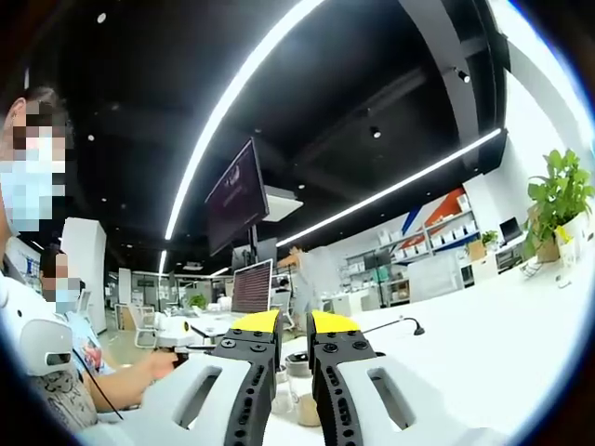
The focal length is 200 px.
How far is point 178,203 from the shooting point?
3163mm

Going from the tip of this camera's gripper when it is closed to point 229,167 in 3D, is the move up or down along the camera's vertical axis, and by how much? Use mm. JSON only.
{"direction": "up", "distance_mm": 351}

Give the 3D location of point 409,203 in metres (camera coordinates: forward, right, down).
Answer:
(4.970, 3.242, -0.629)

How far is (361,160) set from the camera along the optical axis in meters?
3.43

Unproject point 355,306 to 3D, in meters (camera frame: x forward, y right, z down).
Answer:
(3.432, 1.127, 1.548)

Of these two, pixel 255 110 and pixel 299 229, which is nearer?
pixel 255 110

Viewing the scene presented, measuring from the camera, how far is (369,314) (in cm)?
106.3

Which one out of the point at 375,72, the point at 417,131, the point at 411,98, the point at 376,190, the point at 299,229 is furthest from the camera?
the point at 299,229

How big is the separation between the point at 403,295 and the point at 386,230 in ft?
6.74

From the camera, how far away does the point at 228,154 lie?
2908mm

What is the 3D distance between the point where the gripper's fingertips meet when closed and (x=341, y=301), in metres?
3.73

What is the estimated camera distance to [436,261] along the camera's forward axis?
4.040 feet

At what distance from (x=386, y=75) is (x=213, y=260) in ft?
21.62

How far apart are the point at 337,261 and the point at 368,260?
7.678ft

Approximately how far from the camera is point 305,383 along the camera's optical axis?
196 mm

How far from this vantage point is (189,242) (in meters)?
5.42

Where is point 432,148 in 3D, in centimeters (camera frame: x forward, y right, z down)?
(307.9, 278.0, -159.0)

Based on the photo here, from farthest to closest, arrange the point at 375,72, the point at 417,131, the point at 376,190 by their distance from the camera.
1. the point at 376,190
2. the point at 417,131
3. the point at 375,72

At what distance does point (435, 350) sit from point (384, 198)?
489.8 cm

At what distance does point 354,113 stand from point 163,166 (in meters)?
3.25

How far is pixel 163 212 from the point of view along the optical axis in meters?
3.88

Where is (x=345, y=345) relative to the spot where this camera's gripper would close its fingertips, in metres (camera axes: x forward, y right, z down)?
(-0.057, 0.009, -0.004)

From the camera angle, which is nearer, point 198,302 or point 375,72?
point 375,72

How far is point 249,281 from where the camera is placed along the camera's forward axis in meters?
0.87

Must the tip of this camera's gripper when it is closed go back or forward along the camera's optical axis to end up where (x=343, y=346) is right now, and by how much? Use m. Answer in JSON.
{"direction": "back", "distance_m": 0.057}

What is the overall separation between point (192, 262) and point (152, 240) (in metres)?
1.73

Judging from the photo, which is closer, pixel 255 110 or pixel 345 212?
pixel 255 110
